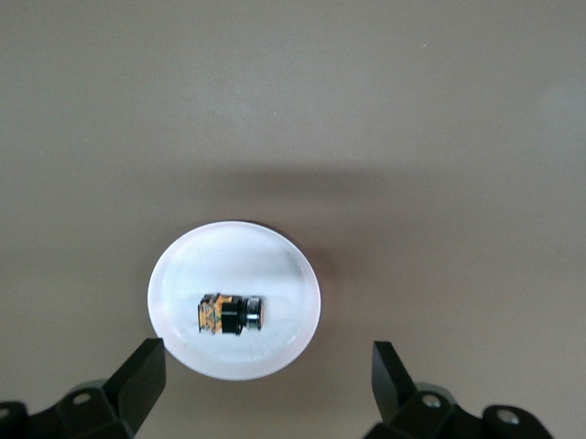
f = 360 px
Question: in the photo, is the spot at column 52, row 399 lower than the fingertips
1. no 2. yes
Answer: 2

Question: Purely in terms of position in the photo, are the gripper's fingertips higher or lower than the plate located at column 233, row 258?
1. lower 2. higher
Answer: 1

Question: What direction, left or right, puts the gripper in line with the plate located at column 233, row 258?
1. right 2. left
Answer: 2

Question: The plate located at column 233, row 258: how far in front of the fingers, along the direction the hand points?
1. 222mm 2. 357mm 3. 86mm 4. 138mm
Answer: 1

